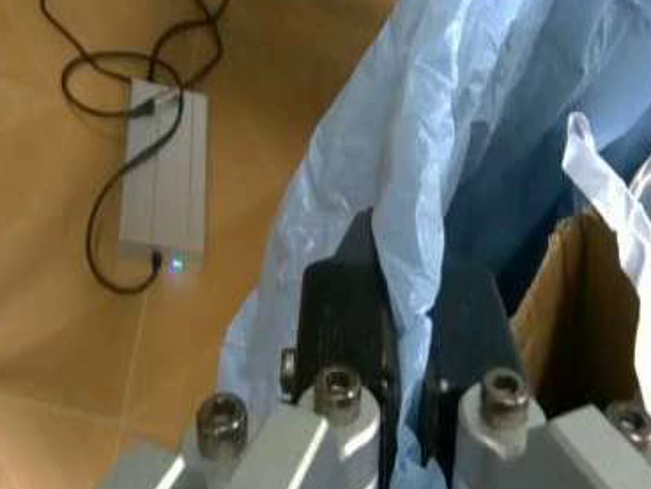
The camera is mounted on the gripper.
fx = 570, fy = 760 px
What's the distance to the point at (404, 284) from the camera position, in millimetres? 104 millimetres
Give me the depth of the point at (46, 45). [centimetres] 102.1 centimetres
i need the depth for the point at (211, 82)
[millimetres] 1121 millimetres
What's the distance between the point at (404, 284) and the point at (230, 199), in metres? 0.947 metres
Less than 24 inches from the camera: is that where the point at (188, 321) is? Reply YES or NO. NO
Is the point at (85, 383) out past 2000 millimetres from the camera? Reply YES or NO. NO
